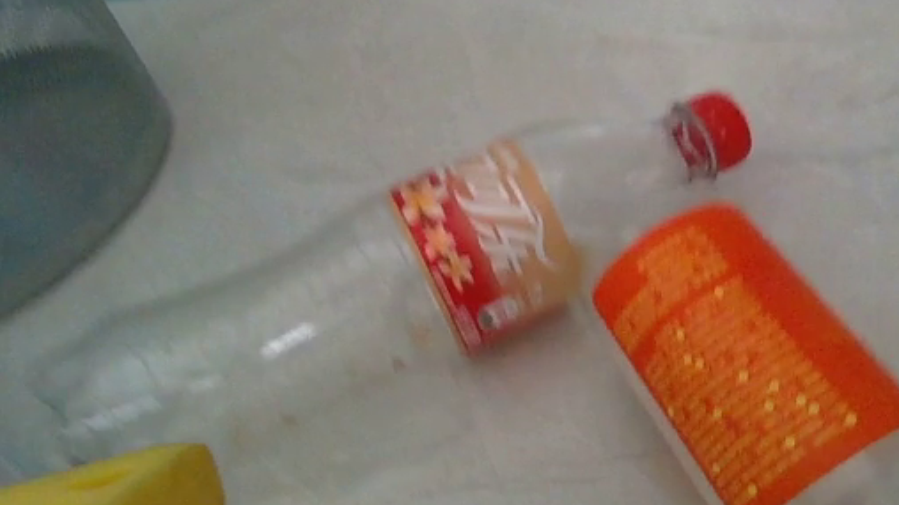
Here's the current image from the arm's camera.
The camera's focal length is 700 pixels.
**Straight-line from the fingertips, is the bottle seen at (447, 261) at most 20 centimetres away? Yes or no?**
Yes

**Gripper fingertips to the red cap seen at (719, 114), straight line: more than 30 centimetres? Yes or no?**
No

